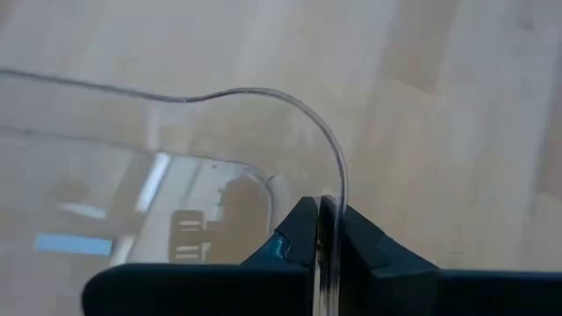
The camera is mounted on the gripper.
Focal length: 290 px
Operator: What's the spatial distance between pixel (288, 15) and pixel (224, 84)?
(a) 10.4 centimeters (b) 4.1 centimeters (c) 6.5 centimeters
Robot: c
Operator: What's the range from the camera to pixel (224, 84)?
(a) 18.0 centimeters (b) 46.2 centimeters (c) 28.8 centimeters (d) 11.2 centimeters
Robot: a
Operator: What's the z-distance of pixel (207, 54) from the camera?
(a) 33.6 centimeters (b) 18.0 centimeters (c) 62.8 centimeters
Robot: b
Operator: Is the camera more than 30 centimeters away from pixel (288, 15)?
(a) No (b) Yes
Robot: a
